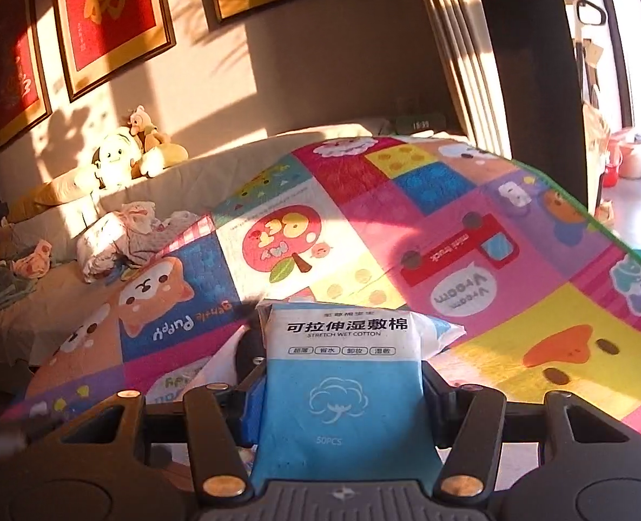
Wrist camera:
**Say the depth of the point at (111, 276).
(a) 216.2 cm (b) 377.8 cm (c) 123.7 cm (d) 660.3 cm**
c

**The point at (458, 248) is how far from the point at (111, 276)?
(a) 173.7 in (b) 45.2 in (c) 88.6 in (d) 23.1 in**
b

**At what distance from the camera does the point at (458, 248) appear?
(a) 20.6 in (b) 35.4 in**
a

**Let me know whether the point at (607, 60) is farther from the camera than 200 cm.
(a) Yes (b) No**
a

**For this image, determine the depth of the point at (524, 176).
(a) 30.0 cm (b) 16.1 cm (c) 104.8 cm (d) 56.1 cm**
d

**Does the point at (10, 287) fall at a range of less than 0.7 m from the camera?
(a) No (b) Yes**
a

